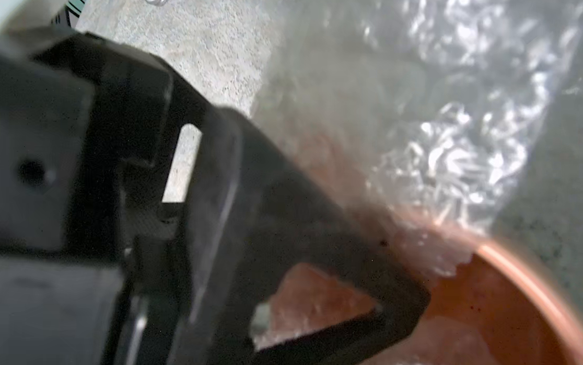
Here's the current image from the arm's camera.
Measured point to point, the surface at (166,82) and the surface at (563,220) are 15.3 cm apart.
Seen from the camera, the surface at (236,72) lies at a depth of 25.3 cm.
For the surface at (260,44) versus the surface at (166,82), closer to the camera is the surface at (166,82).
